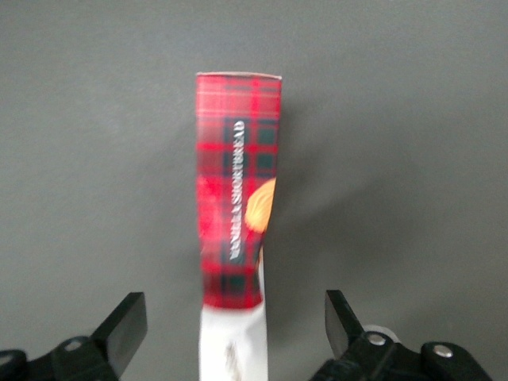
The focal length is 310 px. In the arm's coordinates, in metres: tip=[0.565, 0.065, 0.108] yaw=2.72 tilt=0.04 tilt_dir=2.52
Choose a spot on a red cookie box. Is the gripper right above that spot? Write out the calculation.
Red cookie box: pixel (238, 190)
Spot straight below the gripper: (233, 291)
Error right in the picture ≈ 0.004 m
Error up in the picture ≈ 0.054 m
Picture right, in the arm's axes = (cos(yaw), sin(yaw)) = (cos(2.72), sin(2.72)) = (-0.912, 0.409)
Picture up, in the arm's axes = (-sin(yaw), cos(yaw)) = (-0.409, -0.912)
Move = error right × picture right + error up × picture up = 0.004 × (-0.912, 0.409) + 0.054 × (-0.409, -0.912) = (-0.026, -0.048) m
New position = tip + move = (0.565, 0.065) + (-0.026, -0.048) = (0.539, 0.017) m
Distance to move = √((-0.026)² + (-0.048)²) = 0.055 m
Lined up (within 0.02 m)? 0.055 ≥ 0.02, so no
